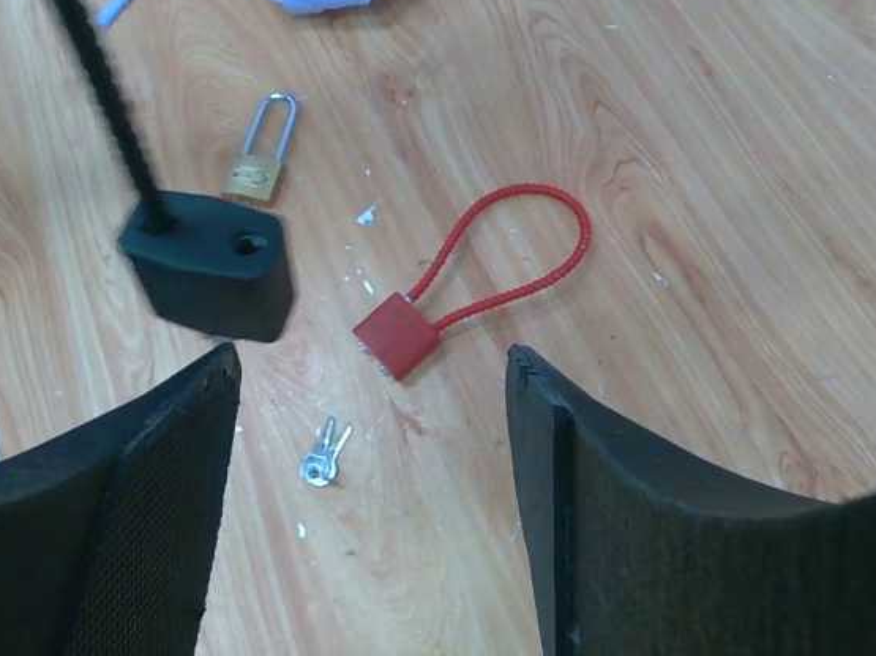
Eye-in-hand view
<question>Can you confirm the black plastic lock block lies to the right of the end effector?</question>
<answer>no</answer>
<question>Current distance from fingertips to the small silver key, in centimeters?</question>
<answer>about 19.9 centimetres</answer>
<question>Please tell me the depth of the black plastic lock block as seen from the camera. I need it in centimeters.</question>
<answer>about 13.3 centimetres</answer>
